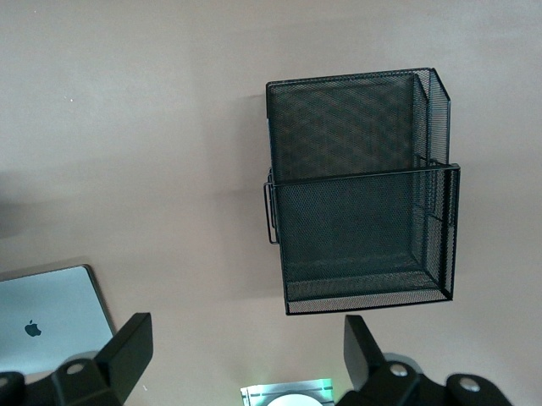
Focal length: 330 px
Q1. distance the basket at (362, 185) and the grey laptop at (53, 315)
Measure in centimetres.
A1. Approximately 64.8 centimetres.

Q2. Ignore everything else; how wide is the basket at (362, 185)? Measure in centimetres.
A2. Approximately 26.3 centimetres.

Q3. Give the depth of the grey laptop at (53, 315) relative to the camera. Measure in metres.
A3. Approximately 0.644 metres.

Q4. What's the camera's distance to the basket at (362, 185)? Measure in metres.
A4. Approximately 0.581 metres.

